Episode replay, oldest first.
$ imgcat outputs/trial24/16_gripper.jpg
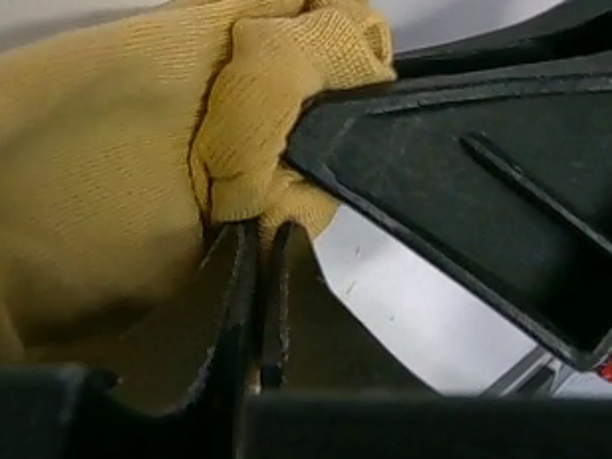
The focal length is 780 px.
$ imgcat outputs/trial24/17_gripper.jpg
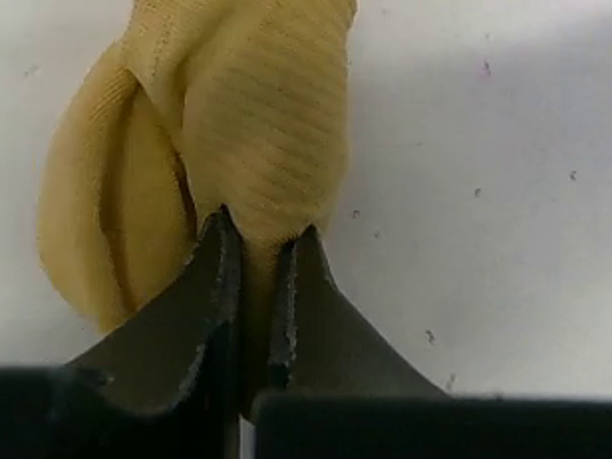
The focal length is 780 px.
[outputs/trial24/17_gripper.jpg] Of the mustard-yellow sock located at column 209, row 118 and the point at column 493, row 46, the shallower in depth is the mustard-yellow sock located at column 209, row 118.
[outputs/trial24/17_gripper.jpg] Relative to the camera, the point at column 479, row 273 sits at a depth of 19.3 centimetres.
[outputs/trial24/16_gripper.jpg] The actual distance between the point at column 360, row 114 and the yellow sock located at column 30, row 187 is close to 5.7 centimetres.
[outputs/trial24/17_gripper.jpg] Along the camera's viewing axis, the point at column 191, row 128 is 13.2 centimetres out.
